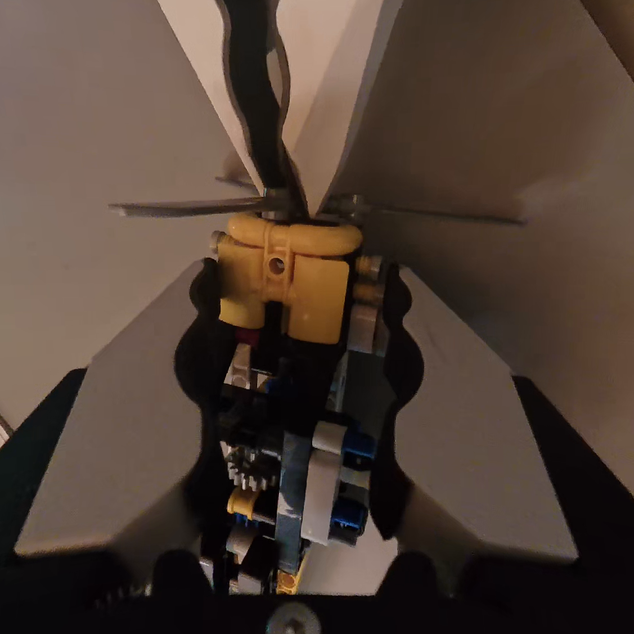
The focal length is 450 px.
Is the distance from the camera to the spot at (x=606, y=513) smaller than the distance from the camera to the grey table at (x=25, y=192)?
yes
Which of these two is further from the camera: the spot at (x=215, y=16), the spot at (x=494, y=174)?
the spot at (x=494, y=174)
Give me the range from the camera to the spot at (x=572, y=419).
~14.5 centimeters
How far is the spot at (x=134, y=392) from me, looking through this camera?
~8.7 centimeters
